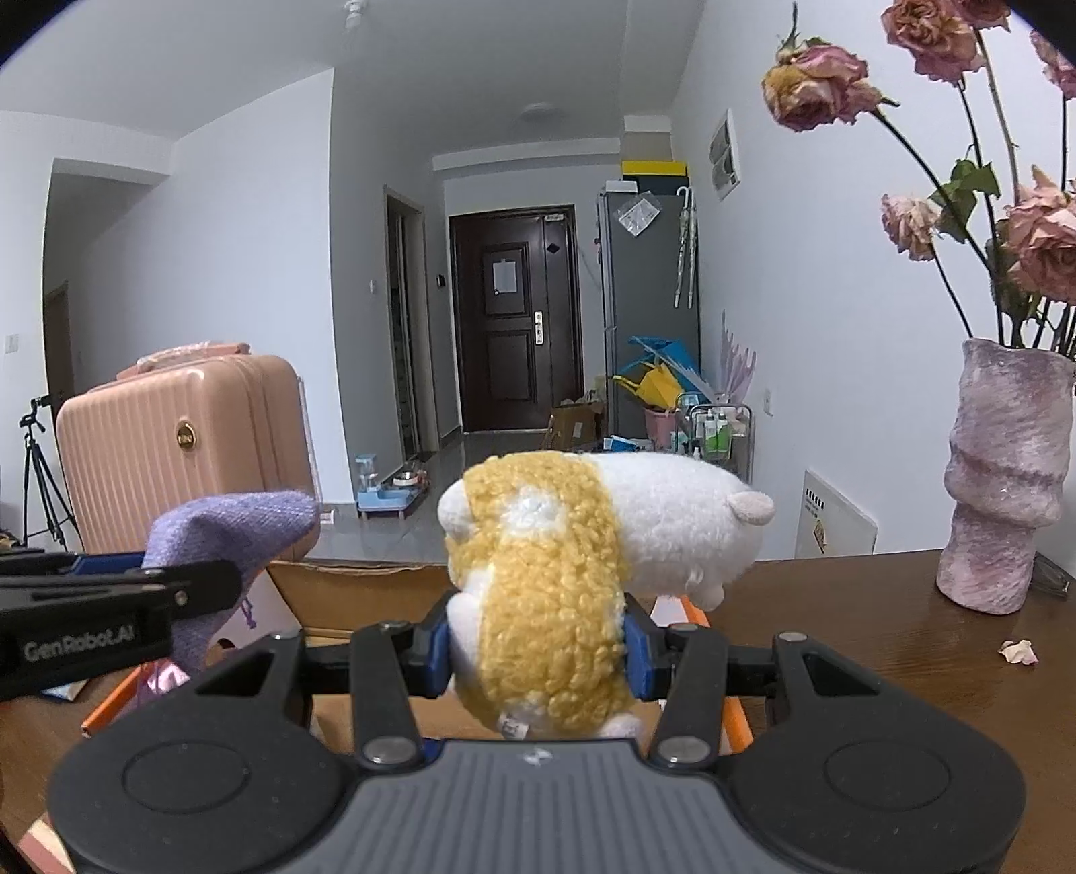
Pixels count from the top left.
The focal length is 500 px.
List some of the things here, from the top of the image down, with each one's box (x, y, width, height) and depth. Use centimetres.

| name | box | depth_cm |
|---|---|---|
| gray refrigerator | [598, 193, 104, 245] | 261.1 |
| dried pink rose | [882, 195, 59, 66] | 30.2 |
| brown door | [451, 207, 131, 225] | 431.6 |
| pink suitcase | [56, 344, 259, 210] | 34.6 |
| yellow umbrella | [613, 363, 70, 46] | 240.0 |
| metal utility cart | [677, 393, 78, 91] | 181.9 |
| cardboard box | [541, 402, 64, 50] | 414.7 |
| cardboard box | [268, 562, 393, 191] | 36.6 |

